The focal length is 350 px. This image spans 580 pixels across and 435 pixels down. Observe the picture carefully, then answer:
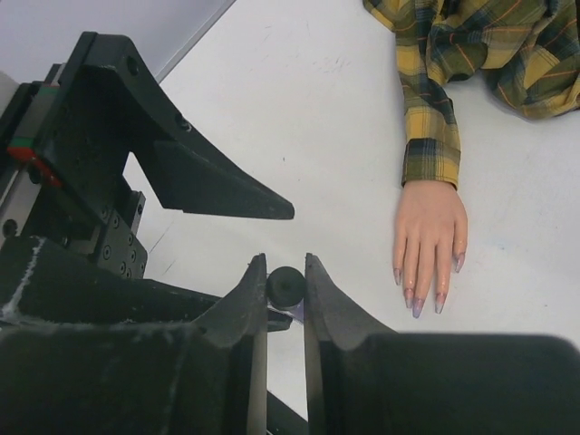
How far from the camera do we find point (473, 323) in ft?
1.35

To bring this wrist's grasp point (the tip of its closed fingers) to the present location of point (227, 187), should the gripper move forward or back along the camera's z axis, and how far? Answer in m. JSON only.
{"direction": "forward", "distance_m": 0.034}

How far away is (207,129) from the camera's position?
0.58 metres

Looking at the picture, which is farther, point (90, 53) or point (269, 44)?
point (269, 44)

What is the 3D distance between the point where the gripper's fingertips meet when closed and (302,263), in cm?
32.2

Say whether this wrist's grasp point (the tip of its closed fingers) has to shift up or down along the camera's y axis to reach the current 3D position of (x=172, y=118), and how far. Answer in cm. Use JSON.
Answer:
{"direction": "up", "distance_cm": 6.4}

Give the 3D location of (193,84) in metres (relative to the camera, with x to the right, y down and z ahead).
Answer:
(-0.173, -0.243, 0.622)

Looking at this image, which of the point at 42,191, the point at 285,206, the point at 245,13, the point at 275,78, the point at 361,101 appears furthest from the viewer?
the point at 245,13

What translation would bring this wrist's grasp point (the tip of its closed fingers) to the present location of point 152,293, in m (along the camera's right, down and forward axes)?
(-0.049, 0.008, -0.021)

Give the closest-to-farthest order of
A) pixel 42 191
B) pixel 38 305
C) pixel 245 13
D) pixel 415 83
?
1. pixel 38 305
2. pixel 42 191
3. pixel 415 83
4. pixel 245 13

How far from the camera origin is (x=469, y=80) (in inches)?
21.12

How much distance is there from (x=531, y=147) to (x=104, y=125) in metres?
0.53

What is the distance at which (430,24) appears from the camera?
1.610ft

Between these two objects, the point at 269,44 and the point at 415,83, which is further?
the point at 269,44

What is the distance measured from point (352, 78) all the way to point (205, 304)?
52.1 centimetres

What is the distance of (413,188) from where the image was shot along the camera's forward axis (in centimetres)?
45.1

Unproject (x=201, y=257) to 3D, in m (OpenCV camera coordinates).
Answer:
(-0.125, 0.050, 0.495)

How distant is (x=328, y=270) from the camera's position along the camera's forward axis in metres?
0.46

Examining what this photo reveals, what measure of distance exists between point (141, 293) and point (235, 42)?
0.63 m

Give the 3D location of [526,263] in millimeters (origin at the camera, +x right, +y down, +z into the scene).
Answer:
(287, 50, 426)

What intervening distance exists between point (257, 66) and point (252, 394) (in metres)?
0.63

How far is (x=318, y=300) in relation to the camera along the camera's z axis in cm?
9.5

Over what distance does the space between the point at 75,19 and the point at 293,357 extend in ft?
1.95

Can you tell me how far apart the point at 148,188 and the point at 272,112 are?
0.23m

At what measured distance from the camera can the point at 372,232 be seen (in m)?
0.47

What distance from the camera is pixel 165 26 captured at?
67.7 cm

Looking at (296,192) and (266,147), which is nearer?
(296,192)
